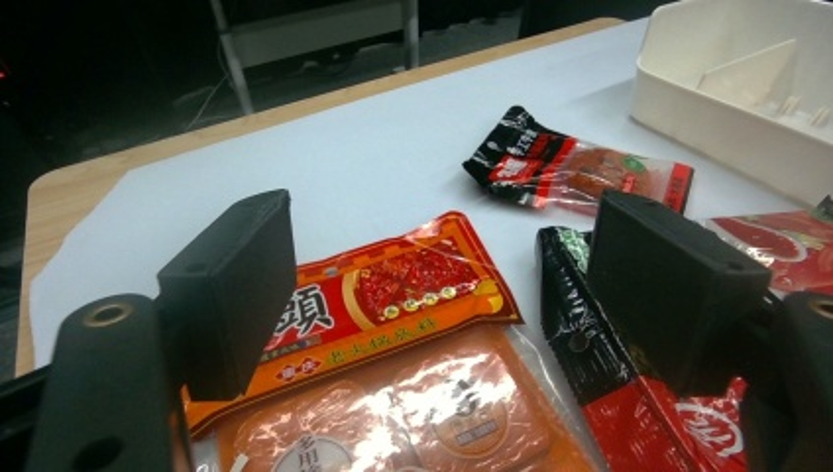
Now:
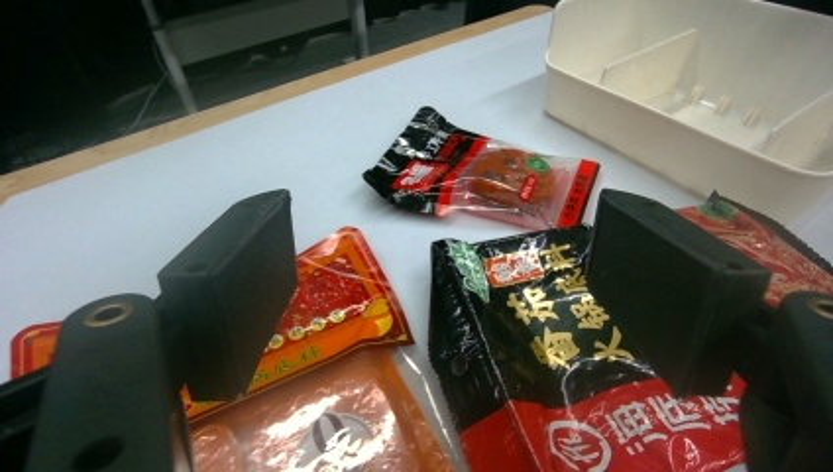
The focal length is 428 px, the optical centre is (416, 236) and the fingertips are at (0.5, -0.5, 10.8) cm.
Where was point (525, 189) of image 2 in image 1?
[625, 186]
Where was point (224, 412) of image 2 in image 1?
[353, 369]
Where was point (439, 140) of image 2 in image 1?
[529, 138]
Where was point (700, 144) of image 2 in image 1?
[805, 150]
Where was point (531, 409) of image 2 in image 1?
[659, 387]
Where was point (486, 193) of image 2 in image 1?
[584, 188]
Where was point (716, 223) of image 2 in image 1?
[831, 226]
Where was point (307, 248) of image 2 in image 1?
[411, 231]
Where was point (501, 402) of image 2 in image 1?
[630, 377]
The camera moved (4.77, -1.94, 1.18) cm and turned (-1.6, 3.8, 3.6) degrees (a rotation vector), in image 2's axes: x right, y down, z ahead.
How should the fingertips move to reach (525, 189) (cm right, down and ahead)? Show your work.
In image 1: (625, 186)
Lens distortion: small
Without the rotation = (625, 186) rotated by (1.6, -3.8, -3.6) degrees = (588, 164)
Parallax in x = 588 - 525 = 63 px
Pixels from centre = 588 - 416 = 172 px
Depth = (focal length * move right - pixels from centre * move ahead) / parallax = (428 * 4.77 - 172 * 1.18) / 63 = (2041.56 - 202.96) / 63 = 1838.6 / 63 = 29.2 cm
Right of the camera = (x - centre x) * depth / focal length = (525 - 416) * 29.2 / 428 = 7.4 cm
Down from the camera = (y - centre y) * depth / focal length = (189 - 236) * 29.2 / 428 = -3.2 cm
From the fingertips = (right, down, depth) - fingertips = (7.4, -3.2, 29.2) - (0.5, -0.5, 10.8) = (6.9, -2.7, 18.4) cm
Between the fingers? no
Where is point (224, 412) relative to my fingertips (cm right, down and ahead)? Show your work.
In image 1: (353, 369)
Lens distortion: small
Without the rotation = (353, 369) rotated by (1.6, -3.8, -3.6) degrees = (333, 362)
Parallax in x = 333 - 224 = 109 px
Pixels from centre = 333 - 416 = -83 px
Depth = (focal length * move right - pixels from centre * move ahead) / parallax = (428 * 4.77 - (-83) * 1.18) / 109 = (2041.56 - (-97.94)) / 109 = 2139.5 / 109 = 19.6 cm
Right of the camera = (x - centre x) * depth / focal length = (224 - 416) * 19.6 / 428 = -8.8 cm
Down from the camera = (y - centre y) * depth / focal length = (412 - 236) * 19.6 / 428 = 8.1 cm
From the fingertips = (right, down, depth) - fingertips = (-8.8, 8.1, 19.6) - (0.5, -0.5, 10.8) = (-9.3, 8.6, 8.8) cm
Between the fingers? no
